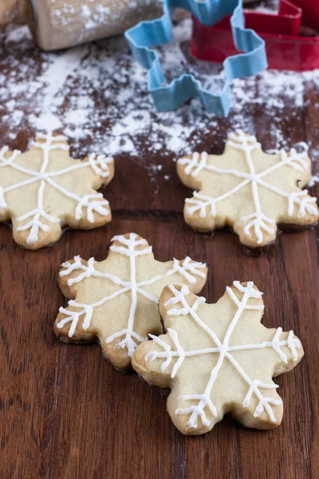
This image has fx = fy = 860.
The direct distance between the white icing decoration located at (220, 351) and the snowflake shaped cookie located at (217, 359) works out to 0.4 cm.
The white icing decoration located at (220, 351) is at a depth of 39.4 cm.
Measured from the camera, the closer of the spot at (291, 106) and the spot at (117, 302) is the spot at (117, 302).
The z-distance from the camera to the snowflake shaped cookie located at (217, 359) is 39.3 cm.
